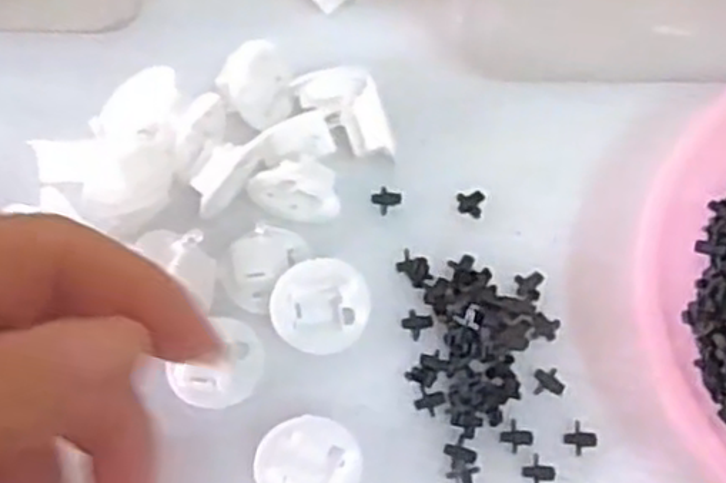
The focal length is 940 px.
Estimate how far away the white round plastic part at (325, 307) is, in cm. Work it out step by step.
Opposite edges: (268, 306), (371, 306)
Real span ≈ 3.4 cm
Apparent span = 371 − 268 = 103 px
Depth = focal length × real span ÷ apparent span = 940 × 3.4 ÷ 103 = 31.0 cm
